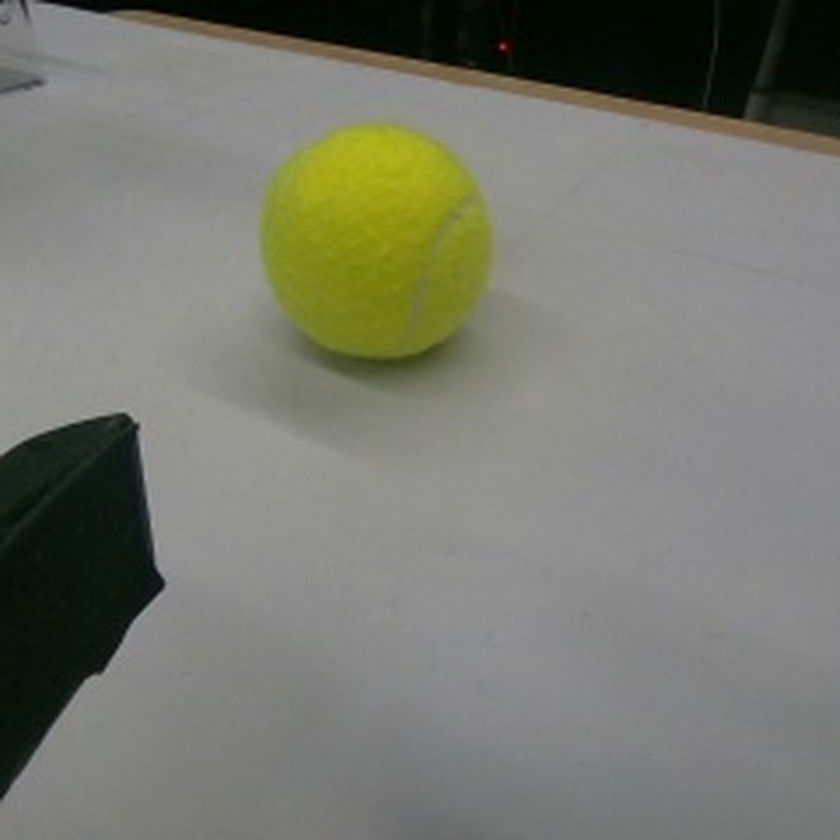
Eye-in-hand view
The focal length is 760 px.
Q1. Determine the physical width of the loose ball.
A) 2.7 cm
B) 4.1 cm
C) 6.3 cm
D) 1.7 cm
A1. C

